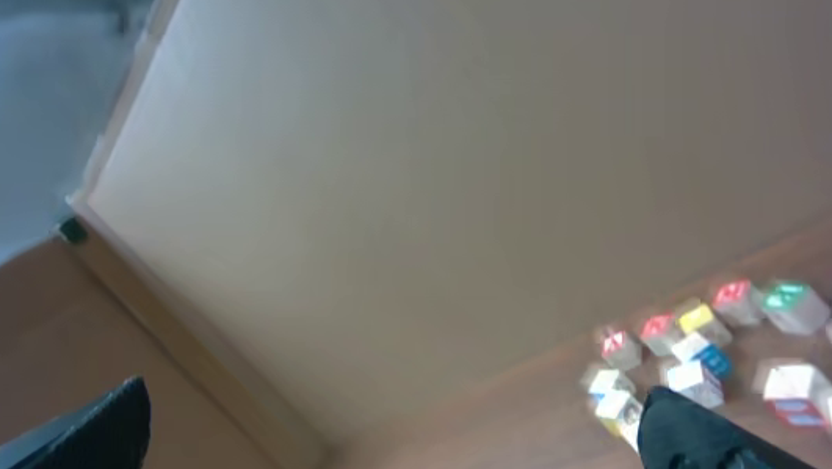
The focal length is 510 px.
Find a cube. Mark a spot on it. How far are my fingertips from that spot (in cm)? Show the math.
Where the fingertips would meet: pixel (393, 409), depth ~ 9.5 cm
Cube: pixel (795, 308), depth ~ 42.2 cm
Ahead = object depth - fingertip depth = 42.2 - 9.5 = 32.7 cm
Right of the fingertips ~ 33.6 cm
Down from the fingertips ~ 3.7 cm
Distance = sqrt(ahead**2 + right**2 + down**2) = sqrt(32.7**2 + 33.6**2 + 3.7**2) = 47.0 cm
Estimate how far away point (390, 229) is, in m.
0.779
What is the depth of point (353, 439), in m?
1.008
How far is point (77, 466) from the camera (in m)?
0.074
